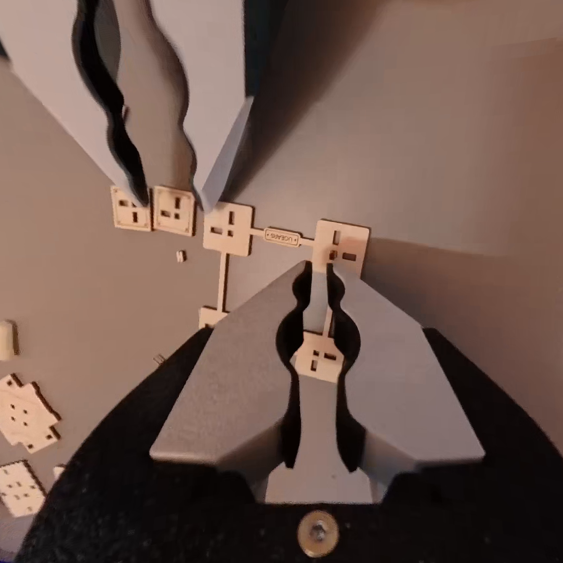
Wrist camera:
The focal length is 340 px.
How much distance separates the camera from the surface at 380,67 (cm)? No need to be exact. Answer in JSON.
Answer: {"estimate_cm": 14}
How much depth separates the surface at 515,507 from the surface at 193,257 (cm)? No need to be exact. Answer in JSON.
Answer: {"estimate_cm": 14}
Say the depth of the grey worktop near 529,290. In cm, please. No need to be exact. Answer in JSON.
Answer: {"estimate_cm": 14}
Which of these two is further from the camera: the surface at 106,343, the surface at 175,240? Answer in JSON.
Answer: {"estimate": "surface at 106,343"}
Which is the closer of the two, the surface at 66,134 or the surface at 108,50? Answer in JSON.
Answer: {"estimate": "surface at 108,50"}
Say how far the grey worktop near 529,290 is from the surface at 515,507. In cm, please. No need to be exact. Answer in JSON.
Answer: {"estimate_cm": 12}
